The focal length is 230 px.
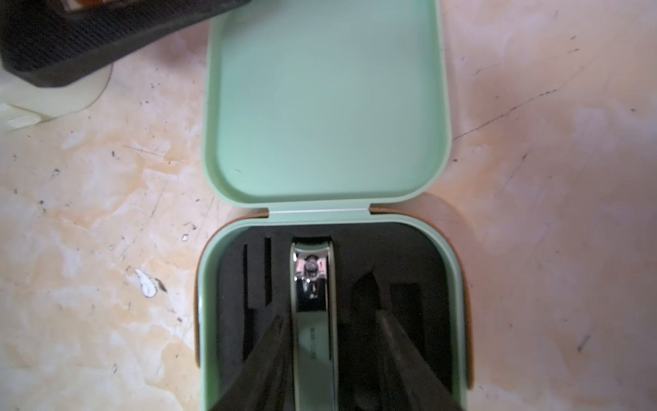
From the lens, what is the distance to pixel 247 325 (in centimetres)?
10.5

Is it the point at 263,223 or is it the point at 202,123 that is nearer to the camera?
the point at 263,223

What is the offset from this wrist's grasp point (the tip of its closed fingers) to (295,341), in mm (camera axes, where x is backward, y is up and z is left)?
(-4, -5, 15)

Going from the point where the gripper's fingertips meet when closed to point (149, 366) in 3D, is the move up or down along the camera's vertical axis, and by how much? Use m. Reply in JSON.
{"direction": "down", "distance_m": 0.030}

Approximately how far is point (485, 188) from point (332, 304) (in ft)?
0.276

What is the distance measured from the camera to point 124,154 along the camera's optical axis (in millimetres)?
130

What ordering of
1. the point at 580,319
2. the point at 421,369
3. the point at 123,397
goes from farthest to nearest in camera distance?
the point at 123,397
the point at 580,319
the point at 421,369

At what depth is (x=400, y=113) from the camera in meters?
0.109

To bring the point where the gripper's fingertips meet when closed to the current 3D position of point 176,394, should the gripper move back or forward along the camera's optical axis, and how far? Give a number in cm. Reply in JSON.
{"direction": "forward", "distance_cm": 2.4}

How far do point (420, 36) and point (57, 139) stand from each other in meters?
0.210

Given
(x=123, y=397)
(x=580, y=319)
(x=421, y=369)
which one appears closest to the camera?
(x=421, y=369)

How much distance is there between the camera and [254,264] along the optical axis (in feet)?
0.341

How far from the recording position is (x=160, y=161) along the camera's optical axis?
0.414ft

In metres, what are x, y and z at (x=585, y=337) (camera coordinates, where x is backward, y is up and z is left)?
(-0.097, -0.053, -0.109)

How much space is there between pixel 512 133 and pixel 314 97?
0.092 m

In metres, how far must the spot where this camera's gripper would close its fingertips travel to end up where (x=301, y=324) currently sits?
0.013

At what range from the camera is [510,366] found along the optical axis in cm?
10.0

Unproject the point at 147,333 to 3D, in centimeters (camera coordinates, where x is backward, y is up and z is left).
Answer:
(-12.3, -6.5, 9.6)

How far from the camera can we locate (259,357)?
75 millimetres

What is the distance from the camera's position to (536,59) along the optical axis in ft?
0.342

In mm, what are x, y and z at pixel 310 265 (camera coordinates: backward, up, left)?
(-101, -25, 8)

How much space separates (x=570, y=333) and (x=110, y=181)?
0.237 m

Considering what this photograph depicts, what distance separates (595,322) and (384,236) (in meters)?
0.093

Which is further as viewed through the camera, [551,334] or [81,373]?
[81,373]

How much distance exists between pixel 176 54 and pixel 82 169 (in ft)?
0.270

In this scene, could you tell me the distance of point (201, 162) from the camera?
122 millimetres

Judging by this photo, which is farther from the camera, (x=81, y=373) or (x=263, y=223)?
(x=81, y=373)
